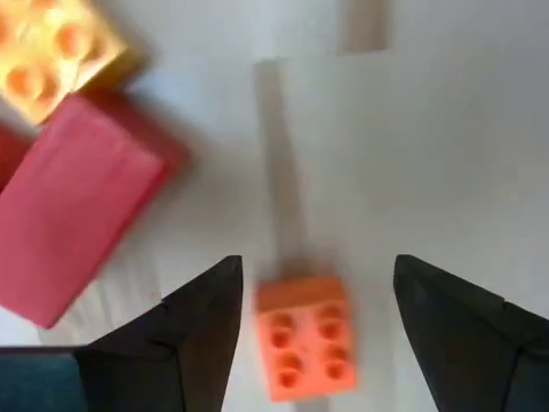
Work out where to send the fingers, relative to themselves, to reach the small orange block seen at (303, 337).
Answer: 0.3 cm left, 2.7 cm down, 0.5 cm forward
Is the fingertip distance to the yellow block seen at (34, 46) shorter than 17 cm? Answer yes or no.
Answer: Yes
